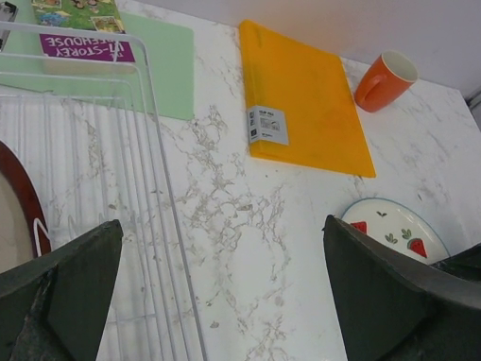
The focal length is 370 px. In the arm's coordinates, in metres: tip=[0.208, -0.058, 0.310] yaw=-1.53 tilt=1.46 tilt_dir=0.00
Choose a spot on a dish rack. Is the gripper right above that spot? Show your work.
Dish rack: pixel (91, 153)
Where the gripper would land: (126, 348)
Error right in the image: about -0.079 m
Error up in the image: about 0.233 m
Image right, in the arm's axes = (cos(yaw), sin(yaw)) = (cos(-1.53), sin(-1.53)) = (0.041, -0.999)
Image up, in the arm's axes = (-sin(yaw), cos(yaw)) = (0.999, 0.041)
Move = error right * image right + error up * image up = -0.079 * (0.041, -0.999) + 0.233 * (0.999, 0.041) = (0.230, 0.088) m
New position = tip + move = (0.208, -0.058) + (0.230, 0.088) = (0.438, 0.030) m
Length of the move = sqrt(0.230^2 + 0.088^2) = 0.246 m
Lined up (within 0.02 m)? 0.246 >= 0.02, so no
